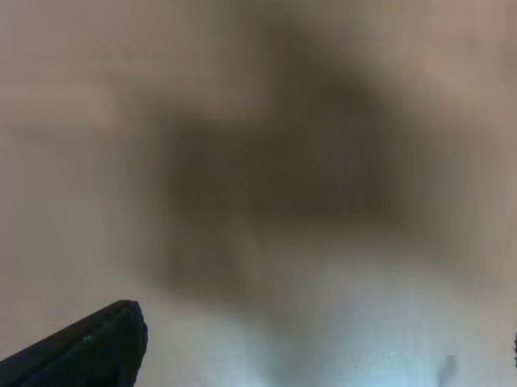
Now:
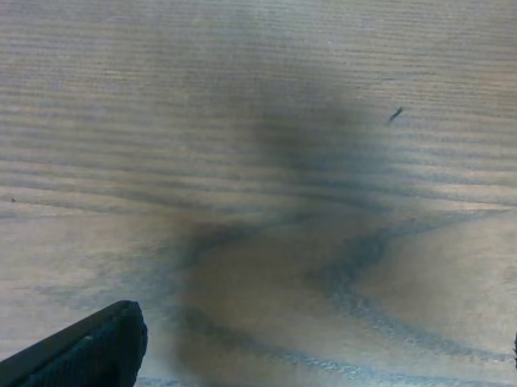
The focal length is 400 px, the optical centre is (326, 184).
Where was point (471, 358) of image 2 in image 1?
out of view
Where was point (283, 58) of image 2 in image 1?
[281, 280]
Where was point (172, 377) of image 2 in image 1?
out of view
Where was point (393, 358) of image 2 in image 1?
out of view
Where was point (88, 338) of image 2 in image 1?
on the gripper
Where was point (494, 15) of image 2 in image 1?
out of view
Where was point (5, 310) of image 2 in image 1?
out of view
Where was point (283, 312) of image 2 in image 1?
out of view
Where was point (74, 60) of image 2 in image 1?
out of view
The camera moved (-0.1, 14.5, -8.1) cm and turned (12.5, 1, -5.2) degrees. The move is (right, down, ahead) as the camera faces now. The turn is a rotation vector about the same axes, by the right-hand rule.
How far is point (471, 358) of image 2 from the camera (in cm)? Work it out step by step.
Same point in image 1: out of view, so can't triangulate
Depth ≈ 18.7 cm
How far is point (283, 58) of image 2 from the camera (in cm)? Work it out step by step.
Same point in image 1: (281, 280)
Lens distortion: small
With the camera's turn undone = (281, 280) rotated by (-12.5, -1, 5.2) degrees = (257, 374)
Disparity in y = 374 - 58 = 316 px
Pixels from centre = 374 - 184 = 190 px
Depth = (focal length * move down - pixels from centre * move ahead) / disparity = (400 * 14.5 - 190 * (-8.1)) / 316 = (5800 - (-1539)) / 316 = 7339 / 316 = 23.2 cm
